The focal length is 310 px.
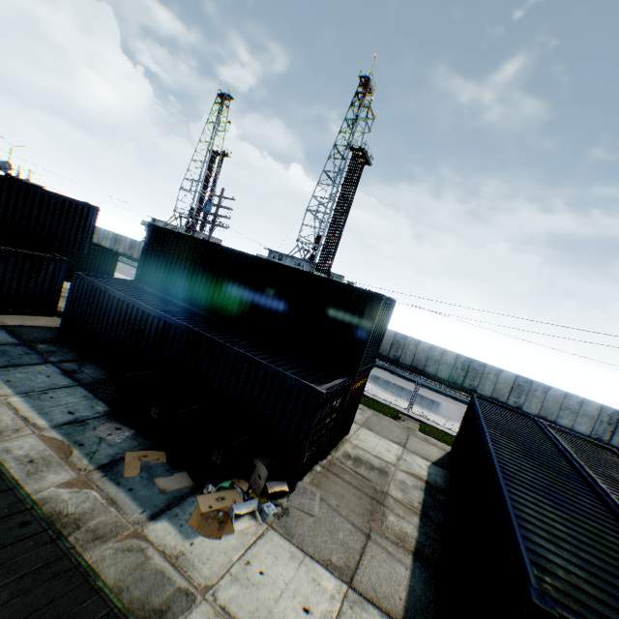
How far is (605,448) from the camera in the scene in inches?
487

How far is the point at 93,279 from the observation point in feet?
44.5

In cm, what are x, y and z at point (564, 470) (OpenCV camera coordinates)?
(699, 442, 849)

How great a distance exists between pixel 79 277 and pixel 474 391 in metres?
30.9

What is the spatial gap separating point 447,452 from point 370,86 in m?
49.2

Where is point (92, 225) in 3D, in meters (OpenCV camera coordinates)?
(-12.13, -4.68, 17.30)

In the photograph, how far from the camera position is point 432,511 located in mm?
9750

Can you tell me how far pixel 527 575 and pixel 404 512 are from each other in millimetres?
5968

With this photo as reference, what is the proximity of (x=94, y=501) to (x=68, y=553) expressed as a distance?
18.9ft

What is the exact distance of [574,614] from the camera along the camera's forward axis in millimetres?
3529

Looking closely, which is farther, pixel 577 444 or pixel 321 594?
pixel 577 444

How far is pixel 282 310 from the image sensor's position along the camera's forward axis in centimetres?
1204

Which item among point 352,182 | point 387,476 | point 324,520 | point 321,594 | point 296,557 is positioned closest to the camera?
point 321,594

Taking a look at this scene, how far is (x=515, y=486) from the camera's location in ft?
21.4

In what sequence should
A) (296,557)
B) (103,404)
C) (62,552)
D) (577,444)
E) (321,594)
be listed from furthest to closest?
(577,444) > (103,404) > (296,557) > (321,594) > (62,552)

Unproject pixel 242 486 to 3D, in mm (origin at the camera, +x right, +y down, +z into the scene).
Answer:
(-1782, 4678, 8203)

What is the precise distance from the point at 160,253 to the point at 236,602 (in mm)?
13805

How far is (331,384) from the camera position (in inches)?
356

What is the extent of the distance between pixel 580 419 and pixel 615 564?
27378mm

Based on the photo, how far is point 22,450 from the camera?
7.11 metres

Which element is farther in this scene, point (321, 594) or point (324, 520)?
point (324, 520)

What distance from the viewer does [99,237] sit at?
53.8 m

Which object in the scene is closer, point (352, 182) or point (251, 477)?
point (251, 477)
